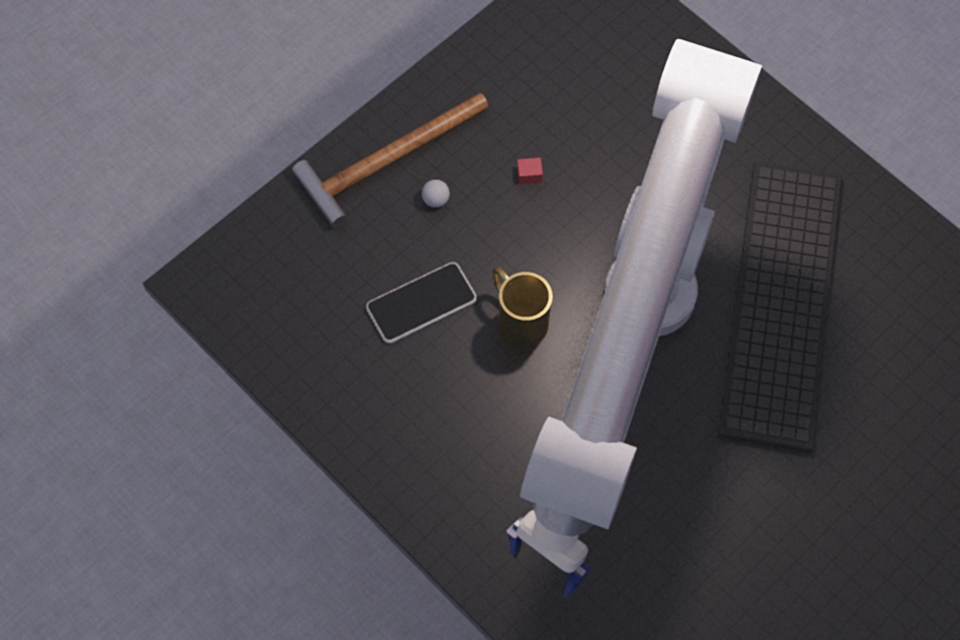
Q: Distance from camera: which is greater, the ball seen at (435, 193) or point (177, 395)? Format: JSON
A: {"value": "point (177, 395)"}
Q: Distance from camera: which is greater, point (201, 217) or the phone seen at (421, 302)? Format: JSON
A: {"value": "point (201, 217)"}
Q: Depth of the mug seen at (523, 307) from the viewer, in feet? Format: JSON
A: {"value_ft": 7.6}
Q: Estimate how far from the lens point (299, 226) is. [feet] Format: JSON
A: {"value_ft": 7.7}
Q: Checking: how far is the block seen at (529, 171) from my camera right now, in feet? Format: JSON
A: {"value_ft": 7.8}
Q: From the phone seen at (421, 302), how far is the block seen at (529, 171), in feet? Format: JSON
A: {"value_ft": 0.8}
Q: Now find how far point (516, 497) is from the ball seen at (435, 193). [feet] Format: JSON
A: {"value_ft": 1.5}
